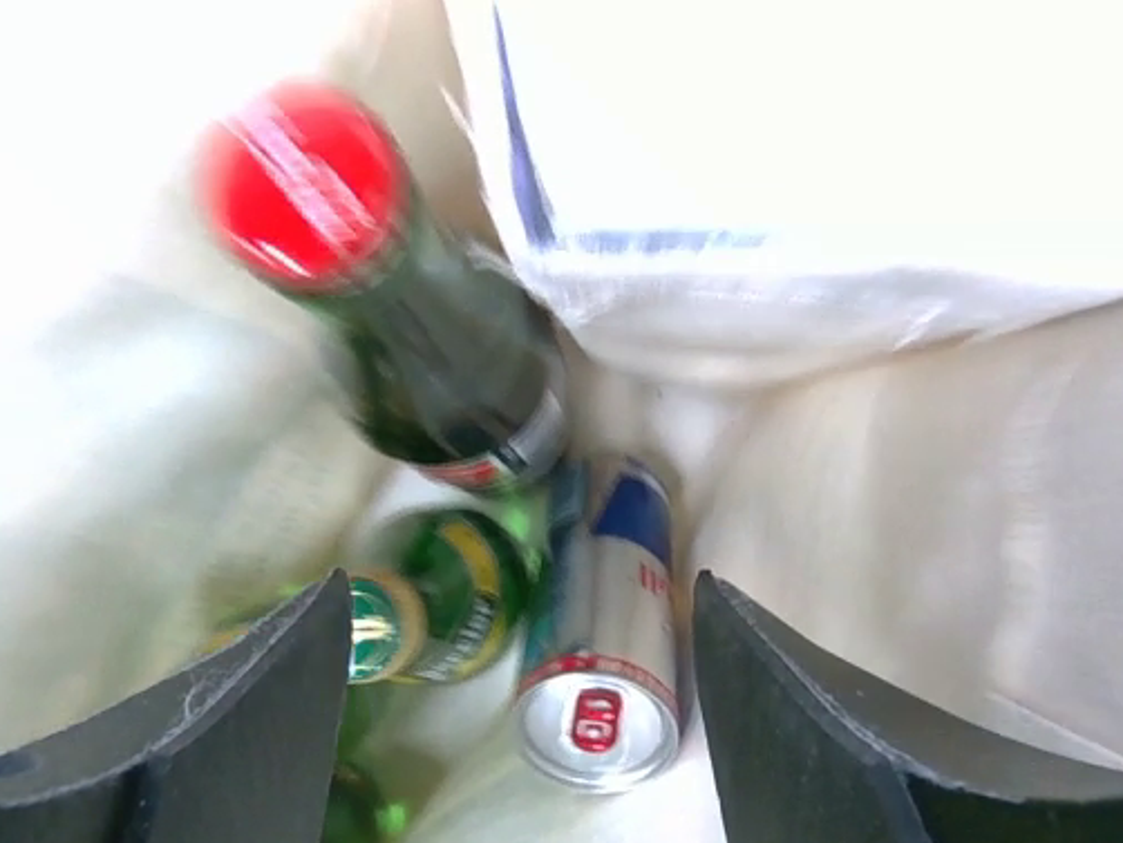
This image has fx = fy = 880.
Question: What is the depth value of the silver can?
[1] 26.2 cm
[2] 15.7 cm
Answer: [1] 26.2 cm

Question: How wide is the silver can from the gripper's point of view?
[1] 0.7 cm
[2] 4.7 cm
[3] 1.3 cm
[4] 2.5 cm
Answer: [2] 4.7 cm

